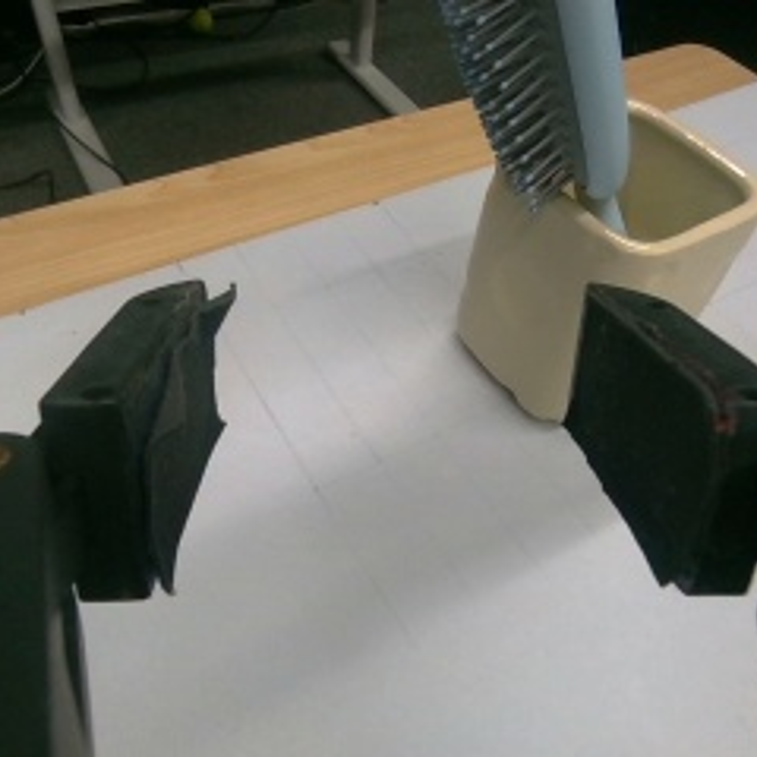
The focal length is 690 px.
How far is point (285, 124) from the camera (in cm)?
164.9
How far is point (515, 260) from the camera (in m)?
0.266
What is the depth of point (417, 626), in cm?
24.8
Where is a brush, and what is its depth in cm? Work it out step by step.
Location: (550, 86)
Edge pixels: (484, 120), (625, 108)
Span in pixels = sqrt((625 - 484)^2 + (120 - 108)^2) = 142 px
Physical span ≈ 4.0 cm
Distance = focal length * physical span / span in pixels = 690 * 4.0 / 142 = 19.4 cm
